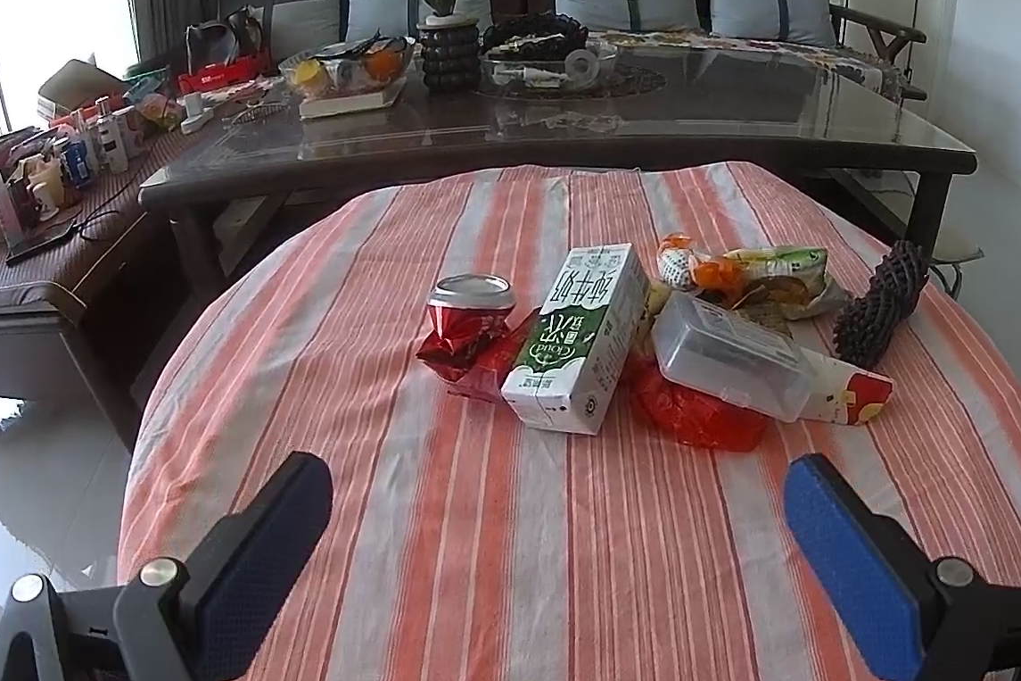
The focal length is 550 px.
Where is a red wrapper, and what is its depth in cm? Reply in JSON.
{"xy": [700, 416], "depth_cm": 28.8}
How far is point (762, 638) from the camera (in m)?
0.202
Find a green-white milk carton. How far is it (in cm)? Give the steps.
Position in the image: (580, 336)
Opposite edges: (537, 317), (628, 356)
Apparent size = √((628 - 537)² + (356 - 317)²) = 99 px
Actual size ≈ 5.8 cm
Depth = focal length · actual size / apparent size = 550 · 5.8 / 99 = 32.2 cm
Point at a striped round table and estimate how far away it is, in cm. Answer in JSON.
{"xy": [565, 611], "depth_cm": 22.1}
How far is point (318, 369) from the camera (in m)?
0.355
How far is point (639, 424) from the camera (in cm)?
32.0
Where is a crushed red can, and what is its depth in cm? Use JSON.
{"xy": [468, 304], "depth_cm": 33.2}
